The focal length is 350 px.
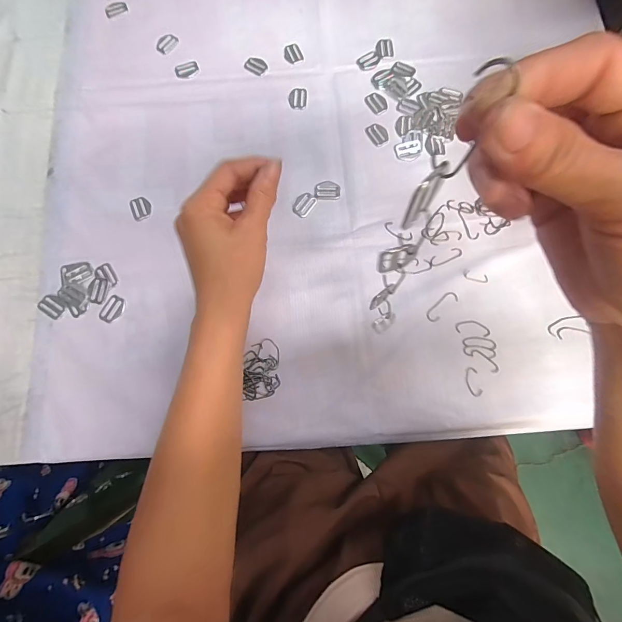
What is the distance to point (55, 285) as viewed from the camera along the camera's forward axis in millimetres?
428

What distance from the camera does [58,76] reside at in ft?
1.641

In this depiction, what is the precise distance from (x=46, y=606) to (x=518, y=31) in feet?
3.282

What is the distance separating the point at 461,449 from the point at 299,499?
0.902 feet

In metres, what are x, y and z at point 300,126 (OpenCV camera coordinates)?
(-0.014, -0.250, 0.478)

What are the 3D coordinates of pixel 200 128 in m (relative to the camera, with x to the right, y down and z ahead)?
(-0.149, -0.247, 0.477)

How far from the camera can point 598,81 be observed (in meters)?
0.110

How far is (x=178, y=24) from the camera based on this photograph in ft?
1.689

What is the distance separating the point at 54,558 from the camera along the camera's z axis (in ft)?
1.645

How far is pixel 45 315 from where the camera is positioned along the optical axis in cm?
42.0

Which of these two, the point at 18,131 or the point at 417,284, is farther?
the point at 18,131

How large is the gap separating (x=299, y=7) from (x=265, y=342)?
0.494 metres

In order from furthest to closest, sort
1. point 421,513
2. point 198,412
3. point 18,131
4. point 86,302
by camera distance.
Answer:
1. point 18,131
2. point 86,302
3. point 421,513
4. point 198,412

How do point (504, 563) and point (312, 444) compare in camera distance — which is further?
point (312, 444)

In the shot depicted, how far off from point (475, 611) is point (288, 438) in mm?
215

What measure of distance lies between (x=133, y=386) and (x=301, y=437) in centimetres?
20.2

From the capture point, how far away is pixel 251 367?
1.322 ft

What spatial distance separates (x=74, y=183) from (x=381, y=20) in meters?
0.485

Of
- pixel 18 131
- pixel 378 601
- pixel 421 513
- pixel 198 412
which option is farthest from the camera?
pixel 18 131

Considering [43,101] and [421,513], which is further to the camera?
[43,101]

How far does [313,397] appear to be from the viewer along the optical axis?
40.2 centimetres

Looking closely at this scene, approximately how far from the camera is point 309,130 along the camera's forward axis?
477 mm

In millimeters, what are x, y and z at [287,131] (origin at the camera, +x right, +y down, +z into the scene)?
(-32, -241, 476)
